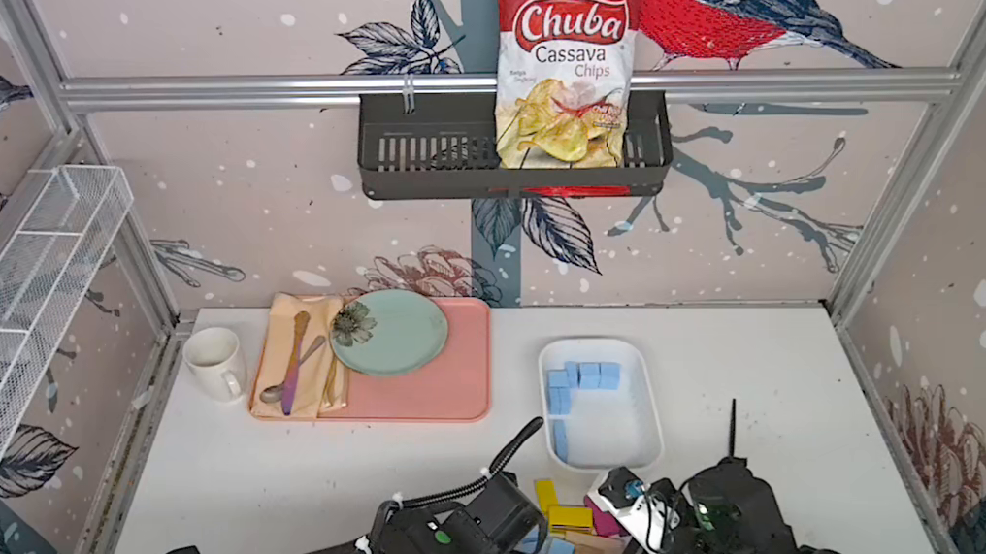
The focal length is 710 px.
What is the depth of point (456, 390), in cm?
110.7
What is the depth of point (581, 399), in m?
1.097
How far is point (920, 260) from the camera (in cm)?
105.0
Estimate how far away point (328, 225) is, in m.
1.137
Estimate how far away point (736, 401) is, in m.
1.102
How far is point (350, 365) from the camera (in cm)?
112.4
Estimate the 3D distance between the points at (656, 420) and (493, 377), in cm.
26.7
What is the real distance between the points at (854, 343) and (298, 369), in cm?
96.0
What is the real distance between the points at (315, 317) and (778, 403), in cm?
76.8
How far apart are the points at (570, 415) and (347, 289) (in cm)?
45.3
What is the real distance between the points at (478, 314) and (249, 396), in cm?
40.3
